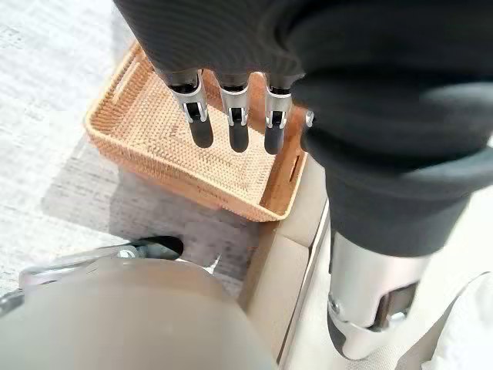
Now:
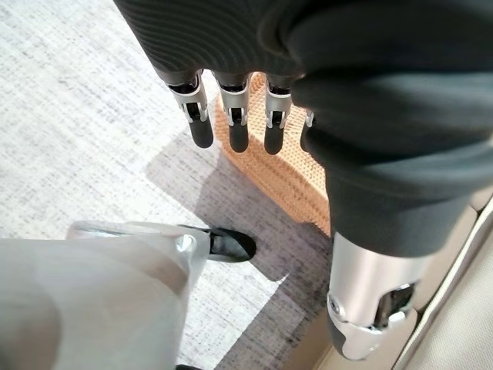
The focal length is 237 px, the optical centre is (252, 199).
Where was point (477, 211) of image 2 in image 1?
hidden
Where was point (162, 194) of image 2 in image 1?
[68, 225]
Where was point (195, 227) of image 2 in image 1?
[114, 245]
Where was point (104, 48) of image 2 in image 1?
out of view
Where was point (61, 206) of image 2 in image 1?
out of view
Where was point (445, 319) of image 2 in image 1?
[326, 249]
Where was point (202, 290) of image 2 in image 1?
hidden
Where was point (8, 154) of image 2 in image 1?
out of view
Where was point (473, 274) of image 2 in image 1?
hidden
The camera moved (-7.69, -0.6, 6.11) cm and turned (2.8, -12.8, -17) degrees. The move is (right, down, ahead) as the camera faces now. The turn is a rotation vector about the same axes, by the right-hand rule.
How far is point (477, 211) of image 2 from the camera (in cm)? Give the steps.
In image 1: hidden, so can't triangulate
Depth by eye ≈ 37.9 cm
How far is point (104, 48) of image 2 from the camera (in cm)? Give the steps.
In image 1: out of view, so can't triangulate
Depth by eye ≈ 53.8 cm
